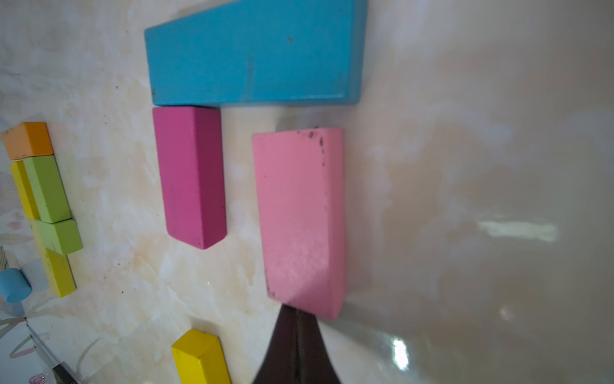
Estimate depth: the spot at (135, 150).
13.9 cm
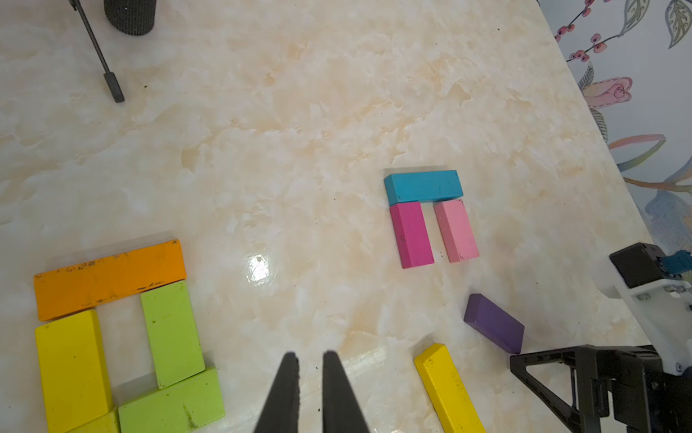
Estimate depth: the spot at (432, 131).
37.8 cm
